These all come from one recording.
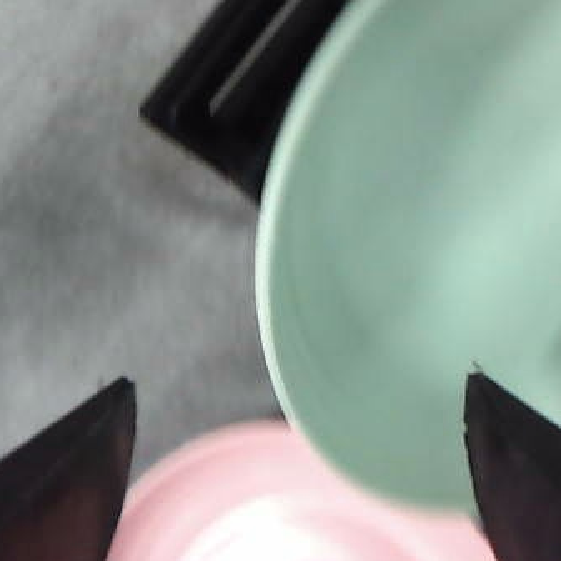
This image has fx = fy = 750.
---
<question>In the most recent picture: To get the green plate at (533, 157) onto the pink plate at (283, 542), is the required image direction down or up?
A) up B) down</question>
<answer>B</answer>
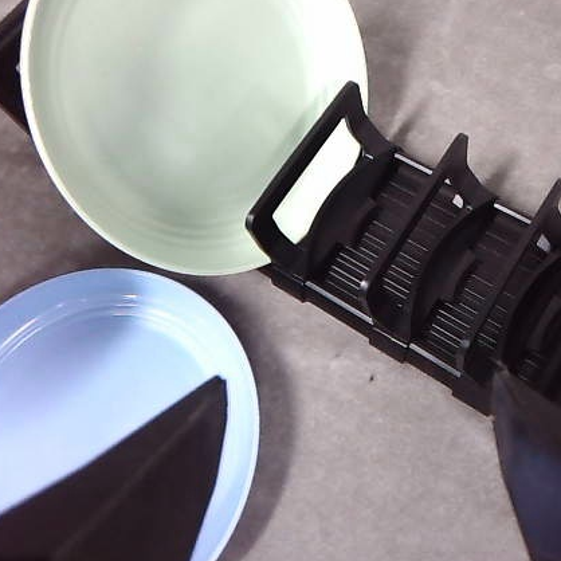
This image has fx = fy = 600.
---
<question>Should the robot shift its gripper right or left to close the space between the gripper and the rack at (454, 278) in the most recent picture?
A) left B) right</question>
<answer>B</answer>
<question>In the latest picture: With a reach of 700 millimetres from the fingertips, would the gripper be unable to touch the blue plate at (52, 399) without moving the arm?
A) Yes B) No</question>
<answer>B</answer>
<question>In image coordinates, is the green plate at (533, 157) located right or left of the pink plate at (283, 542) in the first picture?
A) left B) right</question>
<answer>B</answer>
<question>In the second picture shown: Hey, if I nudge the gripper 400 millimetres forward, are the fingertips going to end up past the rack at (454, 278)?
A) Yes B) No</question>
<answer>A</answer>
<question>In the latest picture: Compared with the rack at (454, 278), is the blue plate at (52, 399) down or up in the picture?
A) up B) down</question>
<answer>B</answer>
